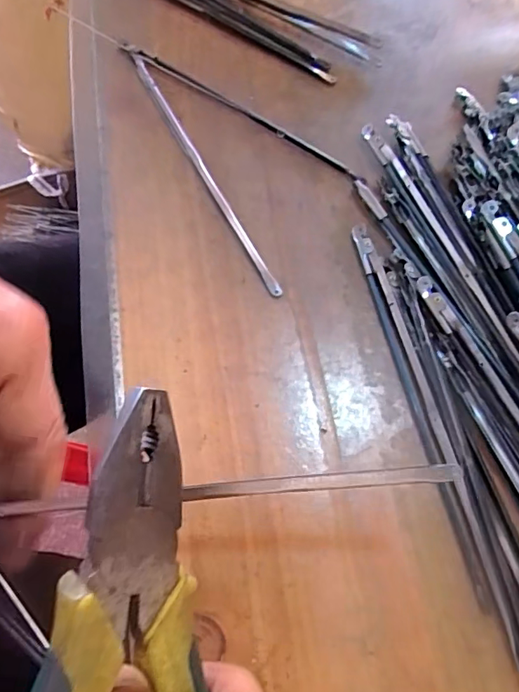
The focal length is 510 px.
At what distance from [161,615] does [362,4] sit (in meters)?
0.351

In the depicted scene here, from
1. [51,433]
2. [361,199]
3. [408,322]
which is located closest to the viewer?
[51,433]

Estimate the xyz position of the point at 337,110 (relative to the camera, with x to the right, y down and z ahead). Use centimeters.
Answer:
(4.4, -13.3, 28.4)

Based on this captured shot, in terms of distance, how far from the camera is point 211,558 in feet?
0.649

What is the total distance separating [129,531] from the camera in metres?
0.121

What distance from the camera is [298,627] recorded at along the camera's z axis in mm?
188

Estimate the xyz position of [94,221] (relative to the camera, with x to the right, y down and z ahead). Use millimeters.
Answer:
(-85, -64, 261)

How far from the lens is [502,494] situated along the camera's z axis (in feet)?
0.667

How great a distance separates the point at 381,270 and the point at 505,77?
145mm

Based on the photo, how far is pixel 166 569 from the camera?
125 millimetres

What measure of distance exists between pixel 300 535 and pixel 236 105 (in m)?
0.226

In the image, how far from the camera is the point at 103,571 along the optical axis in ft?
0.385

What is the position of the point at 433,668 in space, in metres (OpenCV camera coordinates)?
(0.063, 0.116, 0.183)

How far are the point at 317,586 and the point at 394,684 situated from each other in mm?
41

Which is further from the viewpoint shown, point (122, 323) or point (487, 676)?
point (122, 323)

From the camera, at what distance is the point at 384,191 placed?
25.6cm

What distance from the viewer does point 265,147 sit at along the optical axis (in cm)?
27.1

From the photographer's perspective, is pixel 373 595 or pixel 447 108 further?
pixel 447 108

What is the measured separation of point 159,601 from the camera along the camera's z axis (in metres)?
0.123

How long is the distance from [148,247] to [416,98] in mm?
173

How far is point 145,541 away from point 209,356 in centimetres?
11.5

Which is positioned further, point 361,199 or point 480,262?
point 361,199

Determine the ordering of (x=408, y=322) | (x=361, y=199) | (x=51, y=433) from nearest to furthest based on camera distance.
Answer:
(x=51, y=433)
(x=408, y=322)
(x=361, y=199)
